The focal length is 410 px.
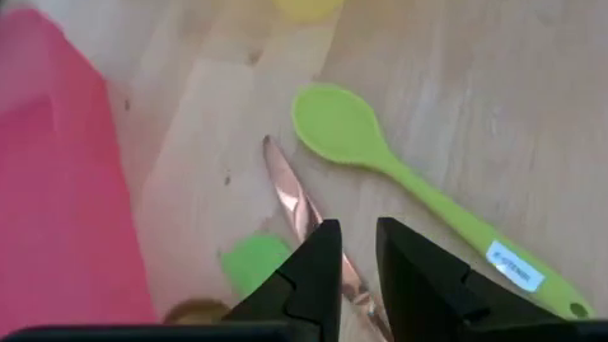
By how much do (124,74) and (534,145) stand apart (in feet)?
0.943

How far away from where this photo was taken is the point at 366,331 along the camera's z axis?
8.90 inches

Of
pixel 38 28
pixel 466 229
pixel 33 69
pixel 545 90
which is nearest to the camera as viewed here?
pixel 466 229

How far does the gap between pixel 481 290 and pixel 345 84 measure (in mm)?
219

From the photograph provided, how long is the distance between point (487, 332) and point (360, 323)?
7.40 inches

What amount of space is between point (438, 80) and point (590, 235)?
0.402 ft

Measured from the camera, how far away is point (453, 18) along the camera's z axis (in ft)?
0.878

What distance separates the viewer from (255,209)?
26.0 cm

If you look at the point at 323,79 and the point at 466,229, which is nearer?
the point at 466,229

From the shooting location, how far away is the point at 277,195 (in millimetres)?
259

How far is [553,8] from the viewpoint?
0.255 meters

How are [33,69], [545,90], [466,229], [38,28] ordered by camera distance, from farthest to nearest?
[33,69]
[38,28]
[545,90]
[466,229]

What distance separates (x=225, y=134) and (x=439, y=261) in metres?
0.220

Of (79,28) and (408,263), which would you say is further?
(79,28)

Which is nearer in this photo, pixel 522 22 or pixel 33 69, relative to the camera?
pixel 522 22

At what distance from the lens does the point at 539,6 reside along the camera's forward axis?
25.7 centimetres

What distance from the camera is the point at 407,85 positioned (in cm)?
26.1

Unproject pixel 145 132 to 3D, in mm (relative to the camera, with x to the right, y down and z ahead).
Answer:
(-112, -27, 293)

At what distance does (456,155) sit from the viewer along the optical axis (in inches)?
9.54

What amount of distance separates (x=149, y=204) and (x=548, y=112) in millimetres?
257

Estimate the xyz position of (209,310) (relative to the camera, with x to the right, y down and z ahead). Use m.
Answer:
(-0.055, 0.081, 0.243)

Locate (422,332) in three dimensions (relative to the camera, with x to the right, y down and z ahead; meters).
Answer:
(0.021, 0.029, 0.073)

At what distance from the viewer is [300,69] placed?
281 mm
